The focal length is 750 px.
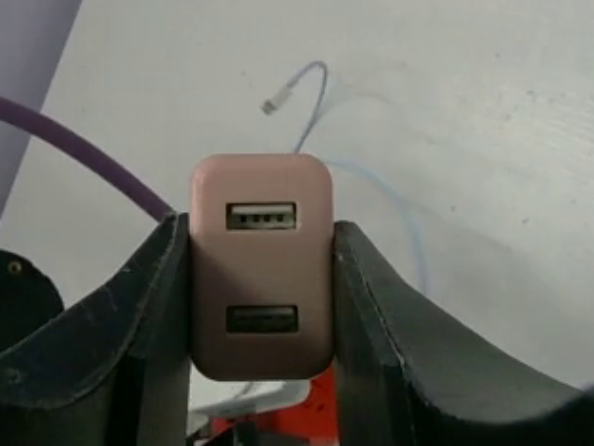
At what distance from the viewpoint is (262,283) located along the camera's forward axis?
130 millimetres

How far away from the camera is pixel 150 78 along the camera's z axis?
2.120ft

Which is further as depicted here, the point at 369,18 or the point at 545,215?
the point at 369,18

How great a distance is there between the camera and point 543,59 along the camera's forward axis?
40.6cm

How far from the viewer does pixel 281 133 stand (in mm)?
530

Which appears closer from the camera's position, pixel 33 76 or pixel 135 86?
pixel 135 86

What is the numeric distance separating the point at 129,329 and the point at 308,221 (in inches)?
1.92

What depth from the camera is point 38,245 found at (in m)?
0.727

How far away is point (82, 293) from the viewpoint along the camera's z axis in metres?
0.665

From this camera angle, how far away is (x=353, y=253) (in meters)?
0.127

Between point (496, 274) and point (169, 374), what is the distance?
353mm

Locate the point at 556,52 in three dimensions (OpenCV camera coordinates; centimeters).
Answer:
(14.1, -9.3, 40.2)

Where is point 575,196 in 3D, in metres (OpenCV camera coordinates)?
(0.142, -0.014, 0.386)

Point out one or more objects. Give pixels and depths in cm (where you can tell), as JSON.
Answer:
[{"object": "red socket", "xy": [314, 405]}, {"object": "plug", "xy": [262, 287], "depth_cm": 13.0}]

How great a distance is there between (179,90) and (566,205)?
1.128 ft

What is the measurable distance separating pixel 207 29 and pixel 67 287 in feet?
0.880

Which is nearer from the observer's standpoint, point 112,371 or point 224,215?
point 112,371

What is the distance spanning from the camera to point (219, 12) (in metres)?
0.599
